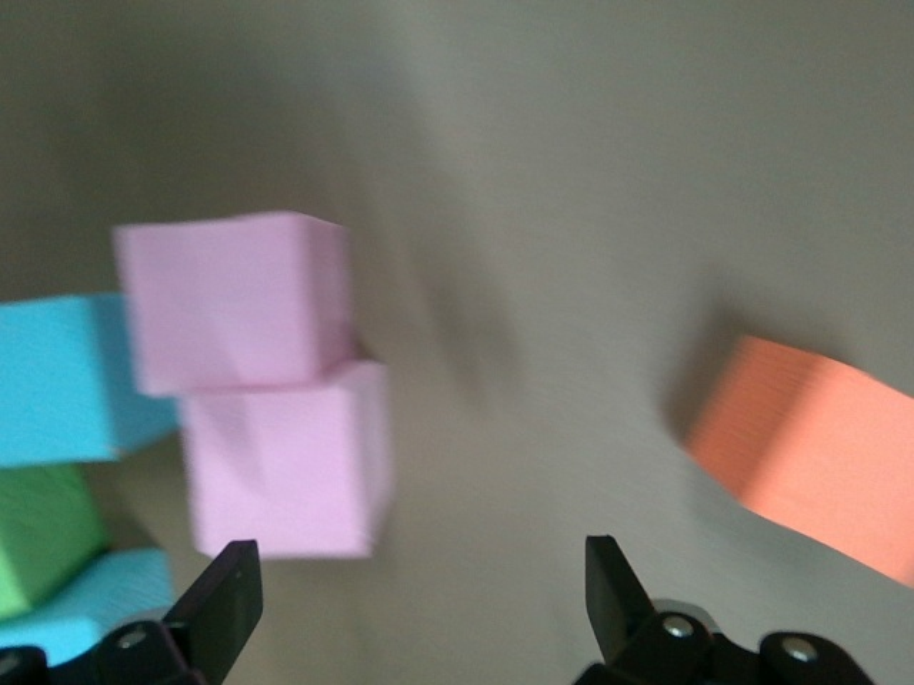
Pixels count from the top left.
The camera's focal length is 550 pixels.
Prompt: Pulling the cyan cube seen at x=72, y=403 to centre it in the picture: is the trailing edge its right or left side?
Response: left

Prompt: From the viewpoint of someone looking back toward the camera, is the green cube seen at x=52, y=531 left of the pink foam cube seen at x=290, y=471?
Response: no

Prompt: Suppose the pink foam cube seen at x=290, y=471 and the cyan cube seen at x=72, y=403 swapped spots. In the image, which side of the pink foam cube seen at x=290, y=471 would the cyan cube seen at x=72, y=403 then be on: left or right?
Response: right

Prompt: To centre the green cube seen at x=52, y=531 by trimming the frame, which side should I trim, right or left?
Response: right

